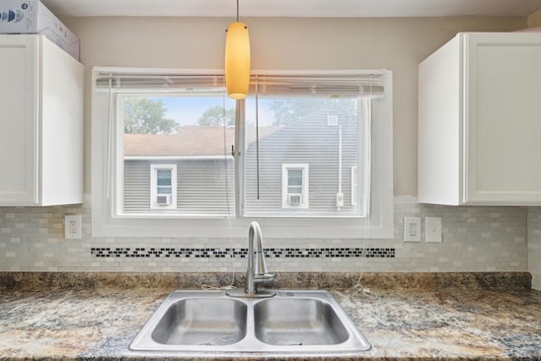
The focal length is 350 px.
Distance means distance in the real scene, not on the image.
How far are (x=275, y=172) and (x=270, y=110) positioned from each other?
313mm

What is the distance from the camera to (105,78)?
1.70 metres

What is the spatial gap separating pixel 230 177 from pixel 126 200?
54 centimetres

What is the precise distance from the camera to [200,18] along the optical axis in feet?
5.73

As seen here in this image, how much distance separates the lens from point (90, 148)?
5.64 feet

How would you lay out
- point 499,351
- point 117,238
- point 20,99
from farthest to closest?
point 117,238 > point 20,99 > point 499,351

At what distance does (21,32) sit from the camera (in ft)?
4.54

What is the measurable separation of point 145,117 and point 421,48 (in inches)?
56.6

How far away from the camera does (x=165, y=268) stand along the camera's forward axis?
1714 millimetres

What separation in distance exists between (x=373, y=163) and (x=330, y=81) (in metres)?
0.46

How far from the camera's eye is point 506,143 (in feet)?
4.64

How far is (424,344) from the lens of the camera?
1.11 metres

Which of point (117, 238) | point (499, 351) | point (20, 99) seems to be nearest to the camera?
point (499, 351)

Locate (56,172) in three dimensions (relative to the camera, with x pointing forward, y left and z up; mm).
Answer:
(1481, 922, 36)

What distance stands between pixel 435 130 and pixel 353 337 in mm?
978

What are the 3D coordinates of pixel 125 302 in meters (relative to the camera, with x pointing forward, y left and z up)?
(1.47, 0.62, -0.52)

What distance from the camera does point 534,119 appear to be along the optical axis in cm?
141

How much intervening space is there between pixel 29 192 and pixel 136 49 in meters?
0.85

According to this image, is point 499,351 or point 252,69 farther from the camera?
point 252,69

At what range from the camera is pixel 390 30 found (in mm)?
1780

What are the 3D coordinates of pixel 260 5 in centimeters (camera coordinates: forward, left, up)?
(165, 5, 82)

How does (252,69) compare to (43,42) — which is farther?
(252,69)
